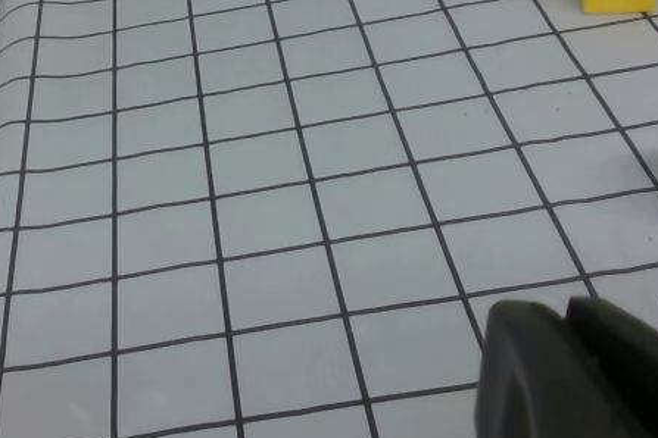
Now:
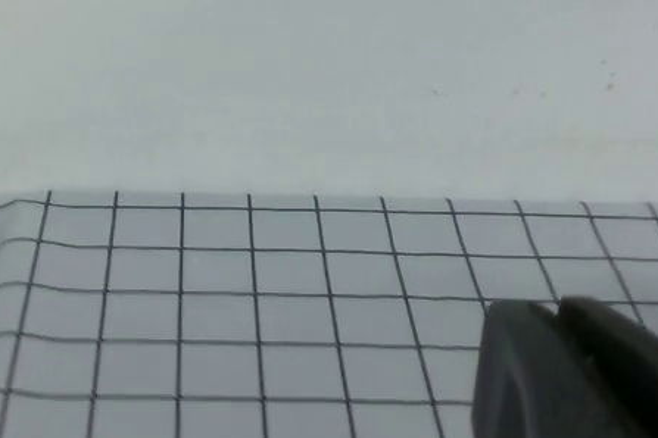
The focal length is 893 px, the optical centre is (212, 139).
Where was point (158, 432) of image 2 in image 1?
[185, 84]
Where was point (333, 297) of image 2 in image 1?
out of view
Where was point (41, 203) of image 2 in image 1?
out of view
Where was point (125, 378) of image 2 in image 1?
[148, 54]
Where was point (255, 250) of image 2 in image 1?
out of view
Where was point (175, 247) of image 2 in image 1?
out of view
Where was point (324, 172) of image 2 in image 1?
out of view
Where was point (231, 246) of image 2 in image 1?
out of view
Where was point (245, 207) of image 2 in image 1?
out of view
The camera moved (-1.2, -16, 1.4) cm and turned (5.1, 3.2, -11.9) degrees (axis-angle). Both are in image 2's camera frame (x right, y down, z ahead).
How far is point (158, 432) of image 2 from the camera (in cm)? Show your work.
Same point in image 1: (185, 84)
Lens distortion: small
With the camera's turn undone = (185, 84) rotated by (-5.1, -3.2, 11.9) degrees = (139, 153)
Parallax in y = 153 − 432 = -279 px
Pixels from centre = 153 − 139 = 14 px
Depth = (focal length × move down − pixels from centre × move ahead) / parallax = (893 × (-16) − 14 × 1.4) / (-279) = (-14288 − 19.6) / (-279) = -14307.6 / (-279) = 51.3 cm
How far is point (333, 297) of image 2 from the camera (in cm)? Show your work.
Same point in image 1: out of view, so can't triangulate
Estimated depth ≈ 60.9 cm
